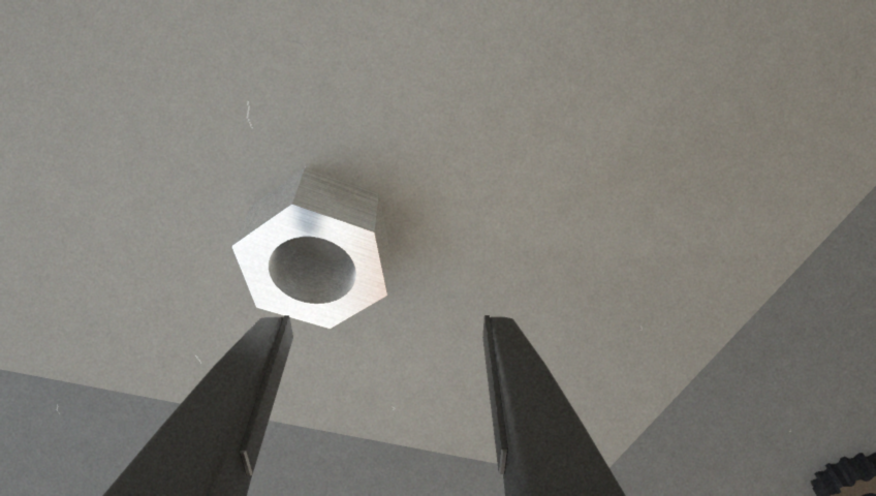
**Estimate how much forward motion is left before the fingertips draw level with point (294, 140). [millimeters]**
Around 40 mm

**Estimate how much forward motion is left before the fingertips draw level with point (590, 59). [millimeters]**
Around 39 mm

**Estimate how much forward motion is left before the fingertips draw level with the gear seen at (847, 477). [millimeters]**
Around 44 mm

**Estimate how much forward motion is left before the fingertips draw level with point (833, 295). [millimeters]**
Around 45 mm

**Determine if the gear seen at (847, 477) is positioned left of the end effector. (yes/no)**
No

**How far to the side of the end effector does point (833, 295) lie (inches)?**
5.9 in to the right

